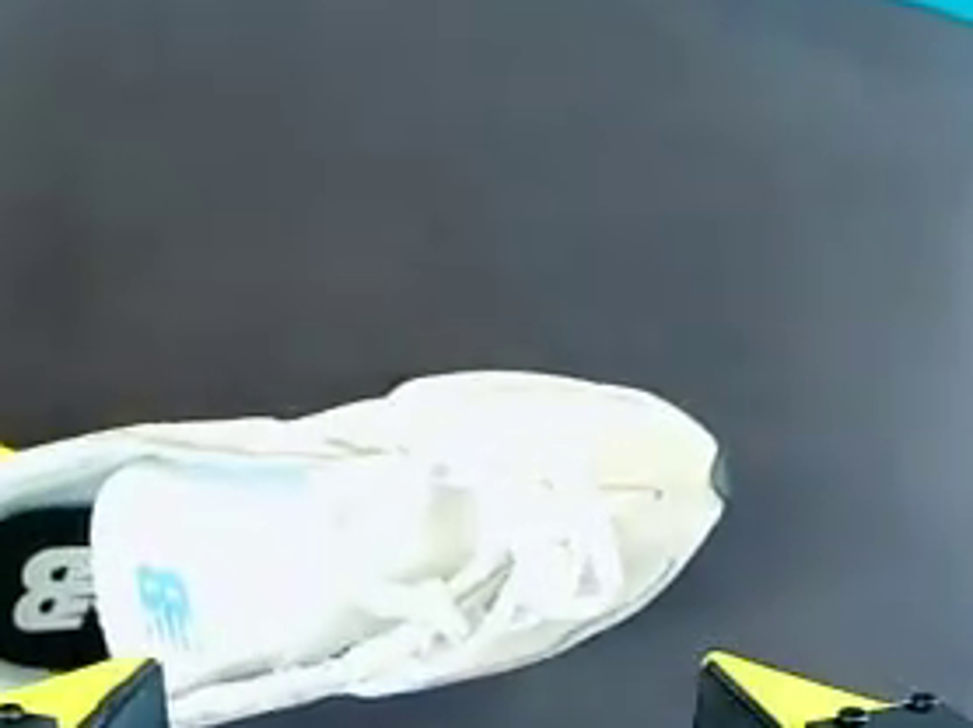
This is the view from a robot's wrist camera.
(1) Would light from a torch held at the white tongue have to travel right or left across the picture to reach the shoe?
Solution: right
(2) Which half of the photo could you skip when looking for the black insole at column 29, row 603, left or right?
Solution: right
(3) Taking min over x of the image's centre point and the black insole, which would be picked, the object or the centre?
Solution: the object
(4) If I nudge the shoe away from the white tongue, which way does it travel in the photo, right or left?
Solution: right
